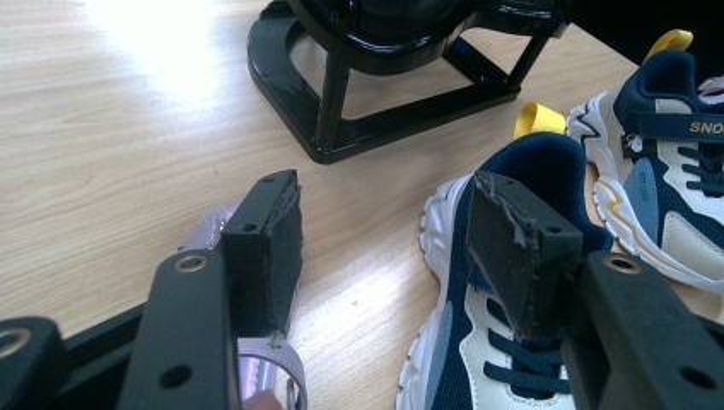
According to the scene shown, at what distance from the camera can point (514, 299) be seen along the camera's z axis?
8.6 centimetres

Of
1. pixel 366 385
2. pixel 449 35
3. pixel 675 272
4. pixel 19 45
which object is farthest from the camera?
pixel 19 45

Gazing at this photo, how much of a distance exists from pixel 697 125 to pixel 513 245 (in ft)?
0.985

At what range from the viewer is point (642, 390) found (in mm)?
49

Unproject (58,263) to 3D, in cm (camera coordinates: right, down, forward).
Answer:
(-17.0, 3.4, 20.7)

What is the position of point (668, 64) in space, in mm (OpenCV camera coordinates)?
(271, -123, 322)

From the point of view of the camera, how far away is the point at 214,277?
0.068 m

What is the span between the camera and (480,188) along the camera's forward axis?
0.105m

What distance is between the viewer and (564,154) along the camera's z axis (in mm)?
204

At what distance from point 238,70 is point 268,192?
0.958 ft

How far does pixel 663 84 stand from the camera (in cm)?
32.7

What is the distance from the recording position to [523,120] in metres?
0.226

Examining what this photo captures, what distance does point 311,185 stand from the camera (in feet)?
0.916

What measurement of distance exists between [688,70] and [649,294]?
0.378 m

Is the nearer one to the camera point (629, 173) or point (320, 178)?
point (320, 178)

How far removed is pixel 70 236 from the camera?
8.55 inches

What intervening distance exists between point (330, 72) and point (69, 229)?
18.6cm

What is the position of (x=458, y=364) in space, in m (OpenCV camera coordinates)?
(0.046, 0.074, 0.170)

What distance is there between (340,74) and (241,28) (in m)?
0.213

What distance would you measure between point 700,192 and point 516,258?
0.990 ft

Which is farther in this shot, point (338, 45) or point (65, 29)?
point (65, 29)

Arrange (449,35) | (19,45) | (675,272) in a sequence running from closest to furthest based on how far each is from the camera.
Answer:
(449,35), (675,272), (19,45)

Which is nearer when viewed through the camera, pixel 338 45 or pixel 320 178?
pixel 338 45
